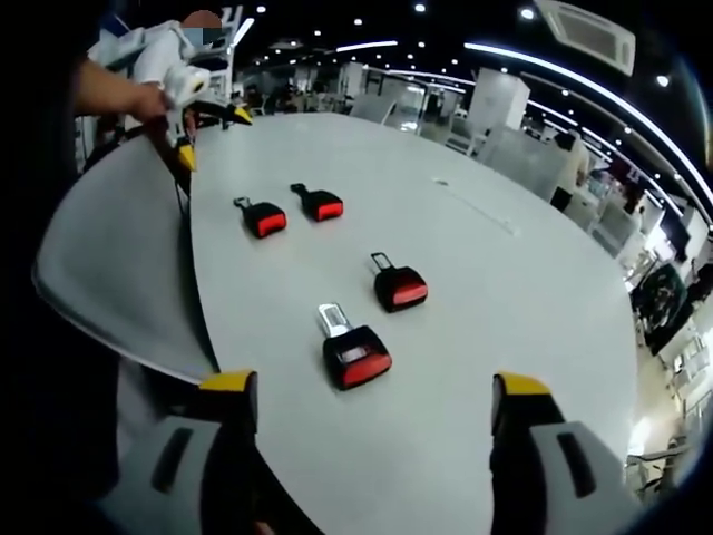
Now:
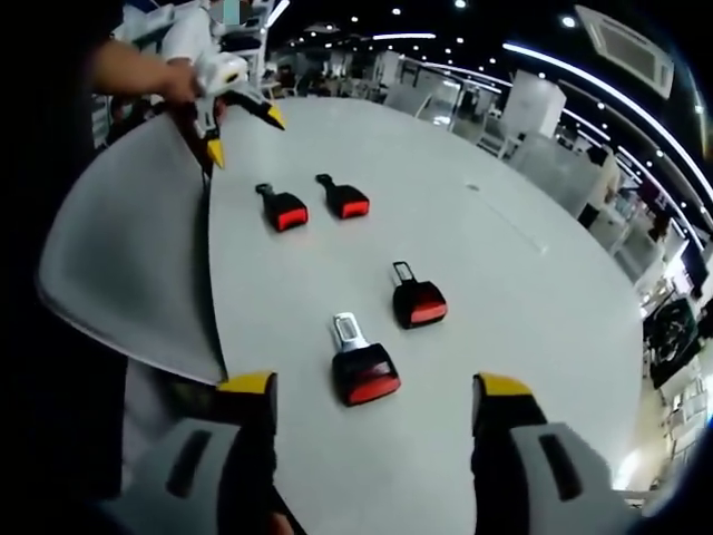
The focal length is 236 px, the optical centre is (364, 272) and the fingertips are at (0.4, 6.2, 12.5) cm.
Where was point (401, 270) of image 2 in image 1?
[379, 260]
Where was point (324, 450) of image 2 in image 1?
[324, 436]
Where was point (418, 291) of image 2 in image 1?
[397, 276]
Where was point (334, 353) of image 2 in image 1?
[323, 339]
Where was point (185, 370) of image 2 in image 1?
[174, 368]
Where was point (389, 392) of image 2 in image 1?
[382, 372]
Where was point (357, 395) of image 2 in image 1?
[350, 377]
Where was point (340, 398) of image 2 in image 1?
[333, 382]
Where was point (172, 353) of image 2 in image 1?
[163, 352]
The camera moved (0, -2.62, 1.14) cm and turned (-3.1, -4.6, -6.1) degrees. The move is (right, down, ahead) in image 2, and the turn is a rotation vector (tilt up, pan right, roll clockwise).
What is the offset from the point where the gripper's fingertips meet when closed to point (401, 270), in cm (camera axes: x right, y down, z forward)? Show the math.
Same point in image 1: (379, 260)
Lens distortion: small
Without the rotation = (379, 260) rotated by (3.1, 4.6, 6.1) degrees = (400, 250)
Parallax in y = 250 - 270 = -20 px
Pixels from centre = 250 - 272 = -22 px
Depth = (focal length · move down - pixels from centre · move ahead) / parallax = (236 · (-2.62) - (-22) · 1.14) / (-20) = (-618.32 - (-25.08)) / (-20) = -593.24 / (-20) = 29.7 cm
Right of the camera = (x - centre x) · depth / focal length = (401 - 364) · 29.7 / 236 = 4.7 cm
Down from the camera = (y - centre y) · depth / focal length = (270 - 272) · 29.7 / 236 = -0.3 cm
Offset = (right, down, depth) - fingertips = (4.7, -0.3, 29.7) - (0.4, 6.2, 12.5) = (4.3, -6.5, 17.2) cm
If I closed now, would that point be between the fingertips? no
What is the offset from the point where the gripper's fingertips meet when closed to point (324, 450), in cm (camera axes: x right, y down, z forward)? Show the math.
Same point in image 1: (324, 436)
Lens distortion: too large to triangulate
Depth ≈ 15.0 cm
Right of the camera ≈ -3.3 cm
Down from the camera ≈ 14.6 cm
Offset = (right, down, depth) - fingertips = (-3.3, 14.6, 15.0) - (0.4, 6.2, 12.5) = (-3.7, 8.4, 2.5) cm
If I closed now, would that point be between the fingertips? no
